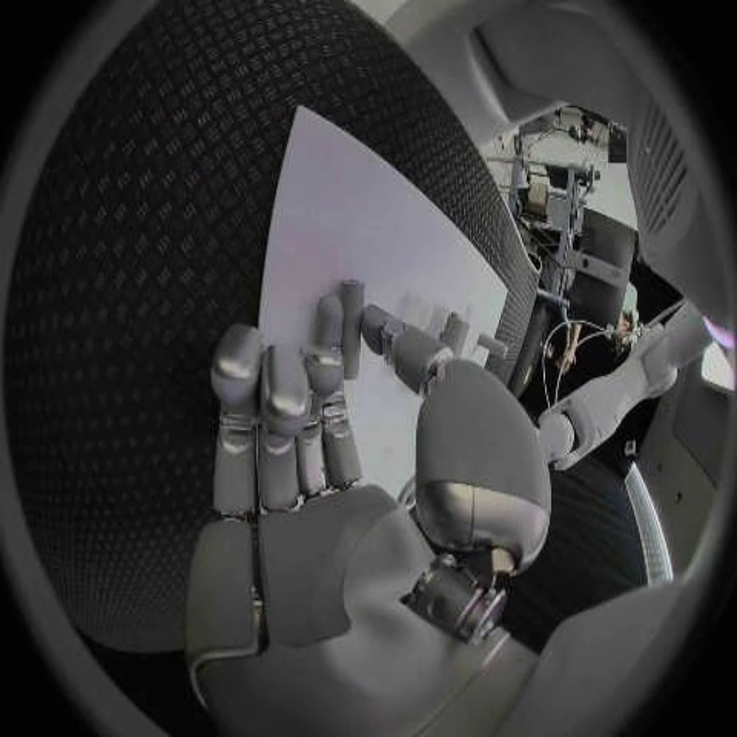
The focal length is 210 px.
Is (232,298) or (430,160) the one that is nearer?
(232,298)

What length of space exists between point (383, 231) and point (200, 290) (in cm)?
11.6

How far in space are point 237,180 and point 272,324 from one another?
64mm

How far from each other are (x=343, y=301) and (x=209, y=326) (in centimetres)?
7.9

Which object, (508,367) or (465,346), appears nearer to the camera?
(465,346)

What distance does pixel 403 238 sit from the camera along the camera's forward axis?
0.143 meters

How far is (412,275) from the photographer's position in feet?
0.529

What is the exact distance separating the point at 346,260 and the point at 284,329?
5.1 cm

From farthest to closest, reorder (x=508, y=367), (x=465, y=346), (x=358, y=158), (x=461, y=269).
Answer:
(x=508, y=367) > (x=465, y=346) > (x=461, y=269) > (x=358, y=158)

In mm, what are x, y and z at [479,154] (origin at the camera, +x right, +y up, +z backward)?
(127, 188, -163)

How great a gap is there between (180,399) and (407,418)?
21.2cm

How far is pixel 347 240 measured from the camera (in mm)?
119

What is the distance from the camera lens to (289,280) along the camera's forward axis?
0.347 feet

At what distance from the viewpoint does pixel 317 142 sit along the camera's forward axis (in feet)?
0.282

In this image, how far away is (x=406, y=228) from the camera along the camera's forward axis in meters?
0.142

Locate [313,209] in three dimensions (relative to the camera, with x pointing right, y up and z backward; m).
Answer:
(-0.028, 0.069, -0.100)

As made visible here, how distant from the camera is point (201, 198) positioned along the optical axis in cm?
6.6

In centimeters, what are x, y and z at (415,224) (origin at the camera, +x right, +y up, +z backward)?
(3.9, 8.8, -14.5)

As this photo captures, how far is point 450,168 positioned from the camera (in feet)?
0.482

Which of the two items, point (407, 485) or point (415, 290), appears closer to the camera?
point (415, 290)

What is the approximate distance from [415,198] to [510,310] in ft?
1.195

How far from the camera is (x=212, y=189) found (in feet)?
0.222

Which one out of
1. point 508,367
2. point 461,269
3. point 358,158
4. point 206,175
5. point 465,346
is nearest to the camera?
point 206,175
